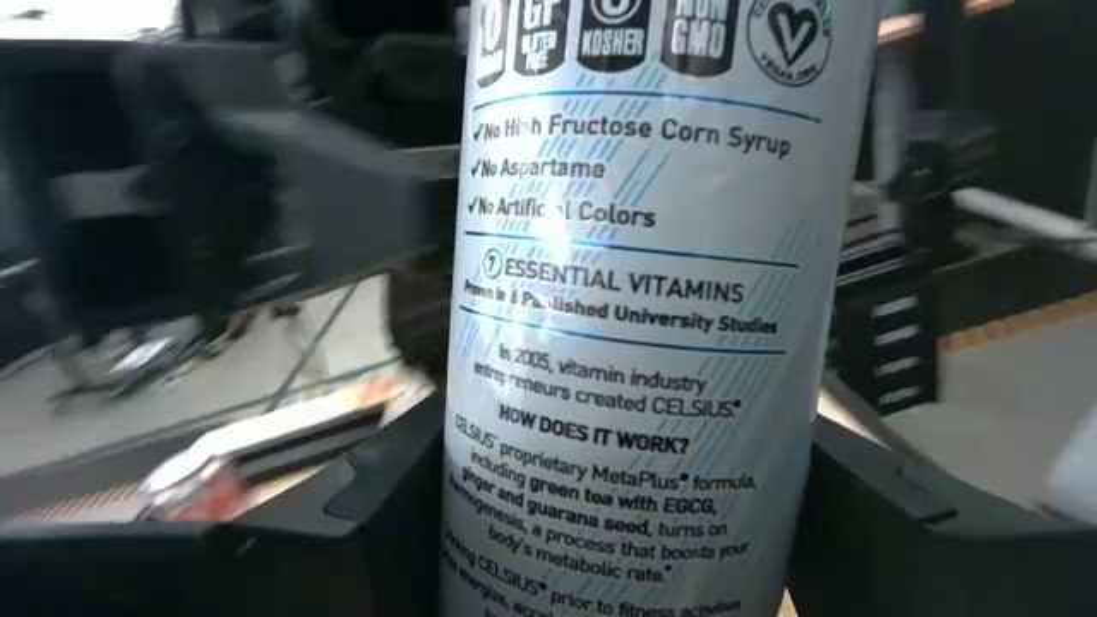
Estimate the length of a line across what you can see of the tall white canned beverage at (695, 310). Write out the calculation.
True size: about 5.1 cm
Endpoints: (452, 296), (827, 319)
Size in pixels = sqrt((827 - 452)^2 + (319 - 296)^2) = 376 px
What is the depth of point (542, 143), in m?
0.07
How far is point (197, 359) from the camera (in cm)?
377.7
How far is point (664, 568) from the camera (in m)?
0.07
